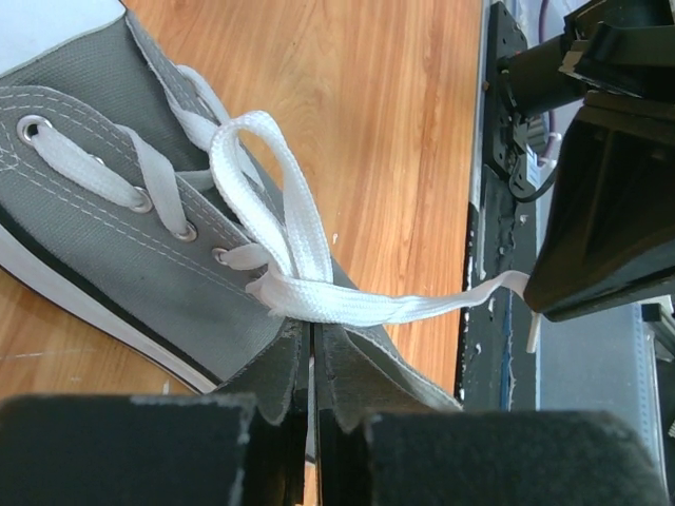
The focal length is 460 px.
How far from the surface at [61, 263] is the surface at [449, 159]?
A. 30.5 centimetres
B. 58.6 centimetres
A.
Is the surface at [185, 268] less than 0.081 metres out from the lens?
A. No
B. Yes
A.
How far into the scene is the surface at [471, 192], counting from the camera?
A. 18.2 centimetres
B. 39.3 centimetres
B.
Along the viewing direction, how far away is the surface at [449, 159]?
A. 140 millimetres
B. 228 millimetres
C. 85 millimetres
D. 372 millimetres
D.
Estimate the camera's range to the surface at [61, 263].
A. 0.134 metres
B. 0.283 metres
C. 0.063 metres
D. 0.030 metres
A.
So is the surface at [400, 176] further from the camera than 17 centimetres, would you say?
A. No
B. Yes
B.
